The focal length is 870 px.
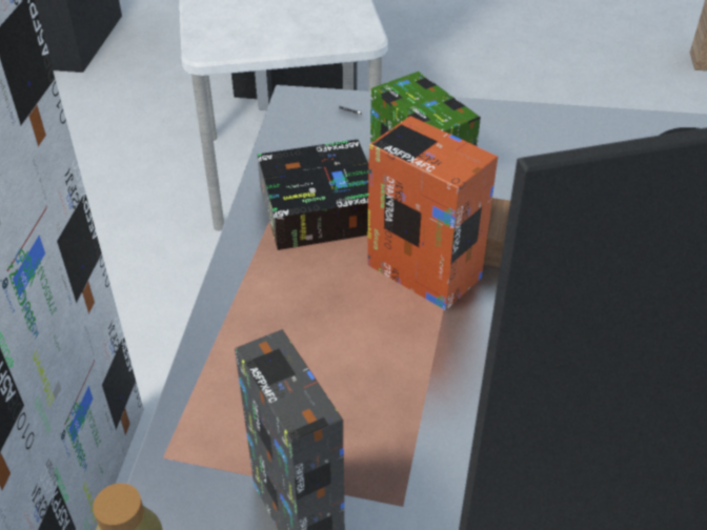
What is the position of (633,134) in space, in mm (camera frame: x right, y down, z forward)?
(338, -158, 1066)

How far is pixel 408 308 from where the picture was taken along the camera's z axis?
2.798ft

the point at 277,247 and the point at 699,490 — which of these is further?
the point at 277,247

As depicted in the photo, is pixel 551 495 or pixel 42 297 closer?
pixel 551 495

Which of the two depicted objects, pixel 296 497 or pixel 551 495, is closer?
pixel 551 495

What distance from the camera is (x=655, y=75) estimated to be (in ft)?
8.60

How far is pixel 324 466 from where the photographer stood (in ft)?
1.88

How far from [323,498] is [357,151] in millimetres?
463

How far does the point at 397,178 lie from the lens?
0.79 metres

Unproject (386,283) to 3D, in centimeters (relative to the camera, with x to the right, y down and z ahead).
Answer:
(3.3, 1.8, 87.8)

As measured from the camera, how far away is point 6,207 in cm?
110.4

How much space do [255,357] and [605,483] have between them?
24.2 centimetres

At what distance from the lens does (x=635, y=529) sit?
19.62 inches

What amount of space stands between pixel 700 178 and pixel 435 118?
0.66 metres

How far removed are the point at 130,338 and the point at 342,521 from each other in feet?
4.31

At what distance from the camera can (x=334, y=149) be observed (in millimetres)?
965

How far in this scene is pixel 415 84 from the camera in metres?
1.01
